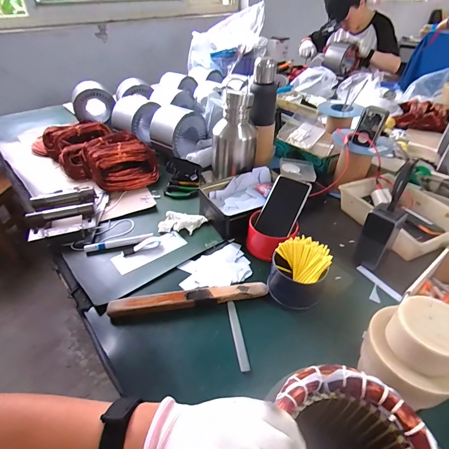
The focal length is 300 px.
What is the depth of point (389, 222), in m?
0.533
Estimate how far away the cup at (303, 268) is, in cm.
53.7
